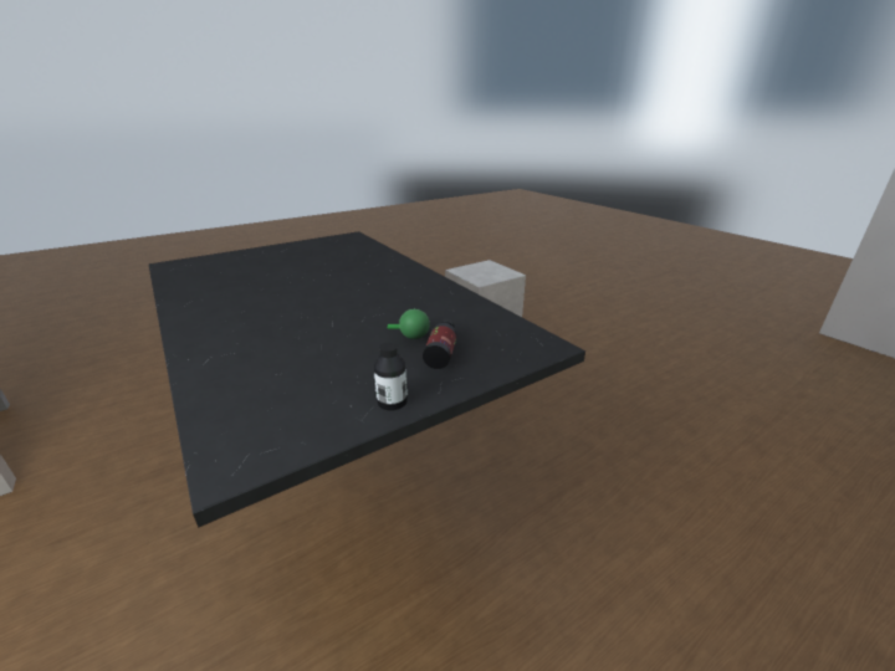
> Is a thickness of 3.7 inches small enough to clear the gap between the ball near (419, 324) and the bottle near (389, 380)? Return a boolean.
True
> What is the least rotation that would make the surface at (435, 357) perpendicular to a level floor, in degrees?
Roughly 0°.
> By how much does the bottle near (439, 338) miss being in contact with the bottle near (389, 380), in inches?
Roughly 3.7 inches.
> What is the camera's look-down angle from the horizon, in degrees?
Roughly 28°.
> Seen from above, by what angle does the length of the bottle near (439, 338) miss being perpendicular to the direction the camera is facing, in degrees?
Roughly 81°.
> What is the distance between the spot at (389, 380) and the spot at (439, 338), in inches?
Roughly 7.0 inches.
